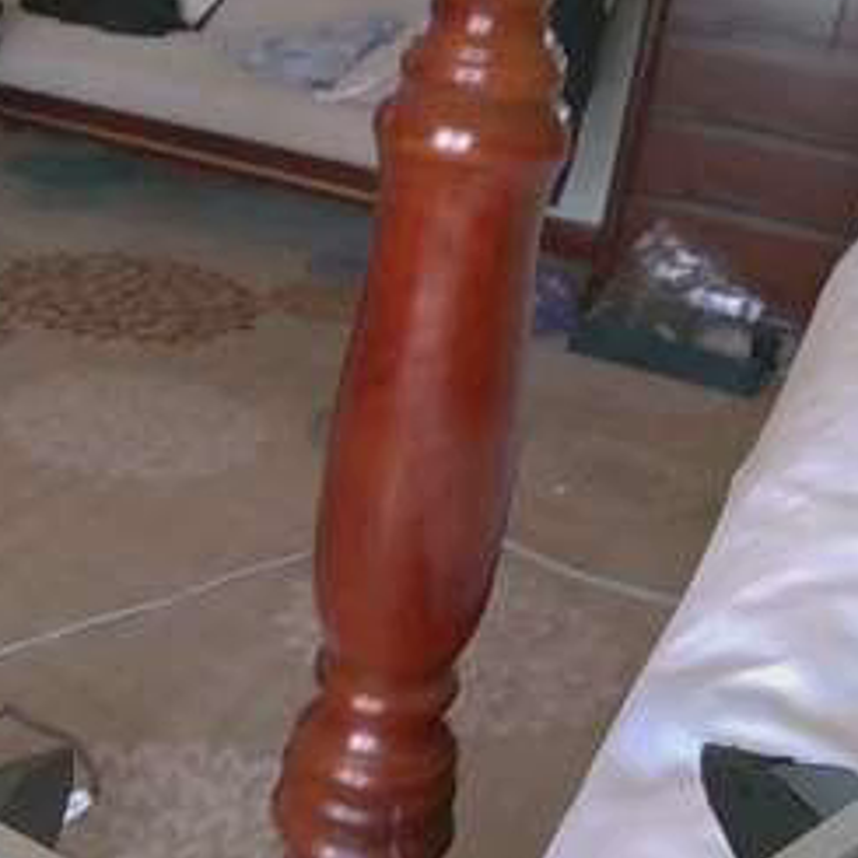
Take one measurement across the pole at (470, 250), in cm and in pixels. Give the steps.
True size ≈ 7.5 cm
Edges: (372, 235), (535, 260)
Size in the image = √((535 − 372)² + (260 − 235)²) = 165 px
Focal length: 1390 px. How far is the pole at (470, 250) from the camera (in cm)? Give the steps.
Distance from the camera = focal length × true size / size in the image = 1390 × 7.5 / 165 = 63.2 cm
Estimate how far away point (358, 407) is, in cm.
65.9
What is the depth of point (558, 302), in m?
3.108
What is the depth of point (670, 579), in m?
2.070
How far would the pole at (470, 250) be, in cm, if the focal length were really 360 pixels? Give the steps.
Distance from the camera = focal length × true size / size in the image = 360 × 7.5 / 165 = 16.4 cm
